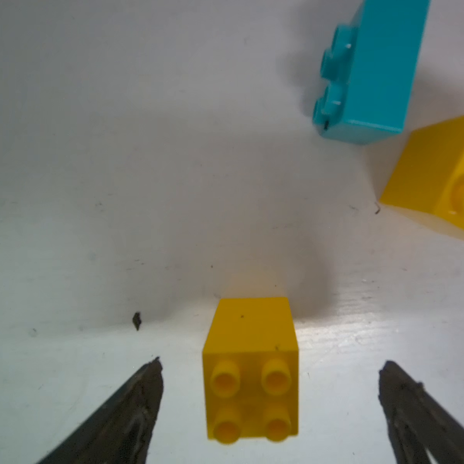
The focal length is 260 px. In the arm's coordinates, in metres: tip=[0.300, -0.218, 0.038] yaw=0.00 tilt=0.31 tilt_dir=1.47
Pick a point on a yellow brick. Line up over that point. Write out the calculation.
Yellow brick: at (250, 374)
Spot straight below the gripper: (271, 375)
Offset right in the picture ≈ -0.007 m
Offset up in the picture ≈ 0.007 m
Picture right, in the arm's axes = (cos(yaw), sin(yaw)) = (cos(0.00), sin(0.00)) = (1.000, 0.000)
Picture up, in the arm's axes = (-sin(yaw), cos(yaw)) = (0.000, 1.000)
Move = offset right · picture right + offset up · picture up = -0.007 · (1.000, 0.000) + 0.007 · (0.000, 1.000) = (-0.007, 0.007) m
Goal = tip + move = (0.300, -0.218) + (-0.007, 0.007) = (0.293, -0.211) m
Length of the move = √((-0.007)² + 0.007²) = 0.010 m
Lined up to begin with (within 0.02 m)? 0.010 < 0.02, so yes
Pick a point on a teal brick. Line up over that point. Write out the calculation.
Teal brick: at (369, 72)
Spot straight below the gripper: (271, 375)
Offset right in the picture ≈ 0.030 m
Offset up in the picture ≈ 0.096 m
Picture right, in the arm's axes = (cos(yaw), sin(yaw)) = (cos(0.00), sin(0.00)) = (1.000, 0.000)
Picture up, in the arm's axes = (-sin(yaw), cos(yaw)) = (0.000, 1.000)
Move = offset right · picture right + offset up · picture up = 0.030 · (1.000, 0.000) + 0.096 · (0.000, 1.000) = (0.030, 0.096) m
Goal = tip + move = (0.300, -0.218) + (0.030, 0.096) = (0.330, -0.122) m
Length of the move = √(0.030² + 0.096²) = 0.101 m
Lined up to begin with (within 0.02 m)? 0.101 ≥ 0.02, so no
